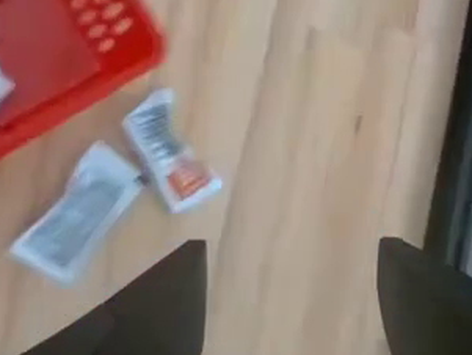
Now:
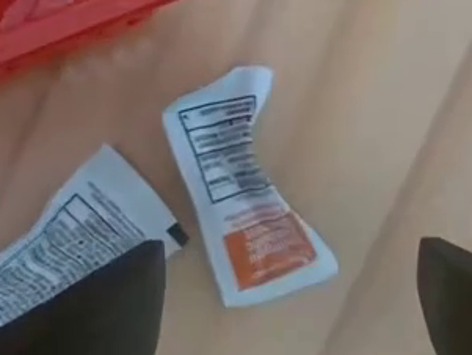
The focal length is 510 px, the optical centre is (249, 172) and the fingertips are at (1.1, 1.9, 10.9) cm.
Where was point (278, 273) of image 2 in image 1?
[195, 190]
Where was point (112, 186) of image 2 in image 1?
[103, 161]
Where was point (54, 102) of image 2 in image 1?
[62, 124]
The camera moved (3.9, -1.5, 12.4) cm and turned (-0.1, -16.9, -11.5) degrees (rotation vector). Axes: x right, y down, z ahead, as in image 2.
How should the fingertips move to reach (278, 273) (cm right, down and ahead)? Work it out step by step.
Match in image 1: (195, 190)
Lens distortion: small
With the camera's turn undone = (195, 190) rotated by (0.1, 16.9, 11.5) degrees = (343, 193)
Parallax in y = 193 − 273 = -80 px
Pixels from centre = 193 − 172 = 21 px
Depth = (focal length × move down − pixels from centre × move ahead) ÷ parallax = (510 × (-1.5) − 21 × 12.4) ÷ (-80) = (-765 − 260.4) ÷ (-80) = -1025.4 ÷ (-80) = 12.8 cm
Right of the camera = (x − centre x) × depth ÷ focal length = (278 − 249) × 12.8 ÷ 510 = 0.7 cm
Down from the camera = (y − centre y) × depth ÷ focal length = (273 − 172) × 12.8 ÷ 510 = 2.5 cm
From the fingertips = (right, down, depth) − fingertips = (0.7, 2.5, 12.8) − (1.1, 1.9, 10.9) = (-0.4, 0.6, 1.9) cm
Would the fingertips close on that exact spot? no
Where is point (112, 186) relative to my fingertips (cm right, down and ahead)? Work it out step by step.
Match in image 1: (103, 161)
Lens distortion: small
With the camera's turn undone = (103, 161) rotated by (0.1, 16.9, 11.5) degrees = (261, 148)
Parallax in x = 261 − 112 = 149 px
Pixels from centre = 261 − 249 = 12 px
Depth = (focal length × move right − pixels from centre × move ahead) ÷ parallax = (510 × 3.9 − 12 × 12.4) ÷ 149 = (1989 − 148.8) ÷ 149 = 1840.2 ÷ 149 = 12.4 cm
Right of the camera = (x − centre x) × depth ÷ focal length = (112 − 249) × 12.4 ÷ 510 = -3.3 cm
Down from the camera = (y − centre y) × depth ÷ focal length = (186 − 172) × 12.4 ÷ 510 = 0.3 cm
From the fingertips = (right, down, depth) − fingertips = (-3.3, 0.3, 12.4) − (1.1, 1.9, 10.9) = (-4.4, -1.6, 1.5) cm
Would the fingertips close on that exact spot? no
